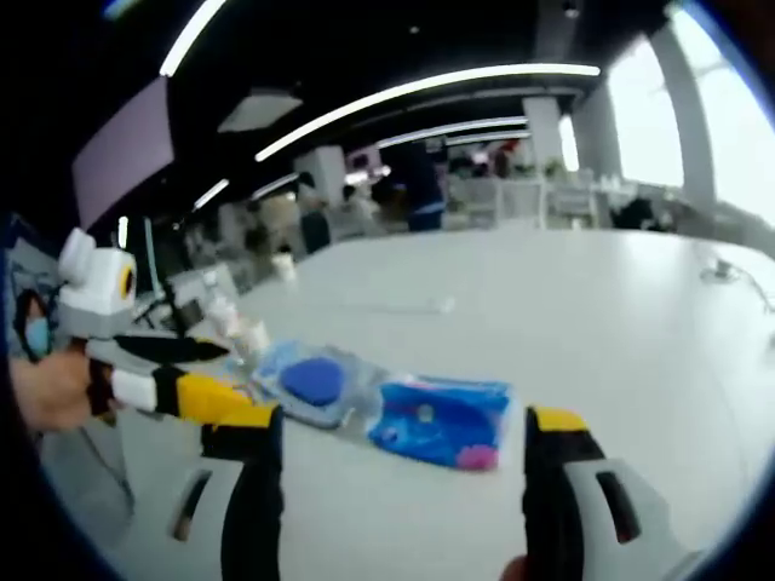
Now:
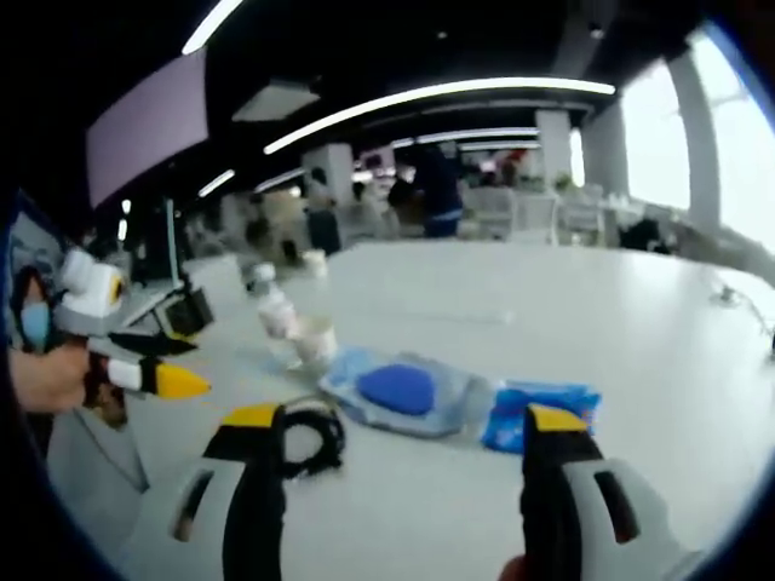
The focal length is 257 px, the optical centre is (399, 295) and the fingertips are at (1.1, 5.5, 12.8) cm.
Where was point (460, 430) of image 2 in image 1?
[342, 422]
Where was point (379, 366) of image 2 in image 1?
[303, 359]
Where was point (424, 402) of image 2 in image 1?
[332, 395]
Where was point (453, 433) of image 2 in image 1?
[339, 425]
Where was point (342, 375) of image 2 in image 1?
[271, 368]
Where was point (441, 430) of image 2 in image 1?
[333, 421]
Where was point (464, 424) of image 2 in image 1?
[346, 416]
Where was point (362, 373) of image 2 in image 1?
[288, 366]
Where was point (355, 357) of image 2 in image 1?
[284, 351]
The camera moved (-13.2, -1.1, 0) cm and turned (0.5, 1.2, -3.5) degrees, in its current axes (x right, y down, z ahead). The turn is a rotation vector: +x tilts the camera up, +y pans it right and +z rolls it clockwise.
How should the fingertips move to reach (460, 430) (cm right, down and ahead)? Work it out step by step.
In image 1: (342, 422)
Lens distortion: too large to triangulate
Estimated depth ≈ 24.4 cm
Right of the camera ≈ 6.6 cm
Down from the camera ≈ 14.5 cm
Offset = (right, down, depth) − fingertips = (6.6, 14.5, 24.4) − (1.1, 5.5, 12.8) = (5.5, 9.0, 11.6) cm
Between the fingers? no
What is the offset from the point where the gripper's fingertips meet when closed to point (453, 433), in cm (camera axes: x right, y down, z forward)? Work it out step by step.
In image 1: (339, 425)
Lens distortion: too large to triangulate
Estimated depth ≈ 24.0 cm
Right of the camera ≈ 5.7 cm
Down from the camera ≈ 14.7 cm
Offset = (right, down, depth) − fingertips = (5.7, 14.7, 24.0) − (1.1, 5.5, 12.8) = (4.6, 9.2, 11.2) cm
Between the fingers? no
